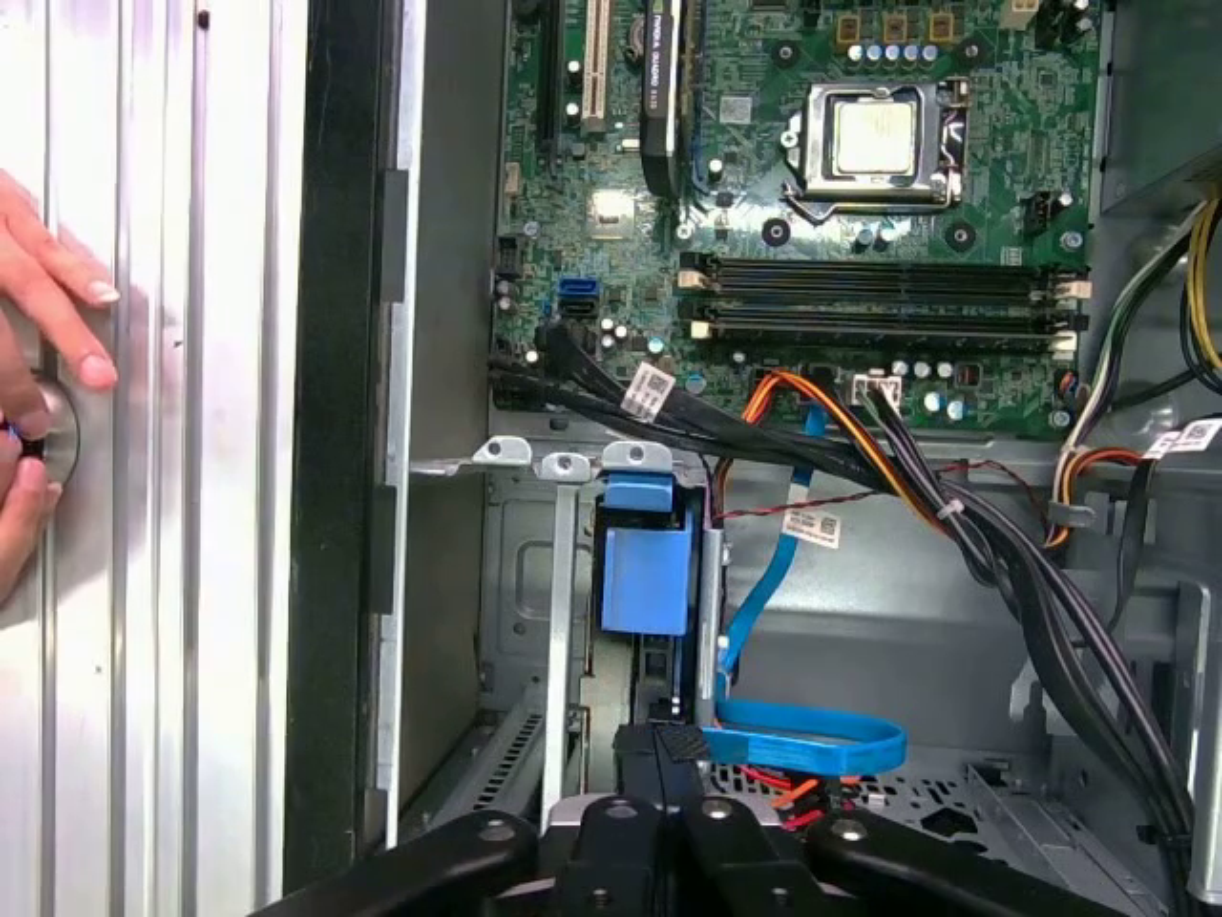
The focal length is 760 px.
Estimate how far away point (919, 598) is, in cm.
33.7
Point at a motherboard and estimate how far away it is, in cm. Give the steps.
Pixel: (833, 191)
Edge pixels: (501, 195), (1089, 220)
Span in the image = sqrt((1089 - 501)**2 + (220 - 195)**2) = 589 px
Real span ~ 24.5 cm
Distance = focal length * real span / span in the image = 760 * 24.5 / 589 = 31.6 cm
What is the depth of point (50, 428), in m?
0.370
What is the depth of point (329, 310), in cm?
18.0
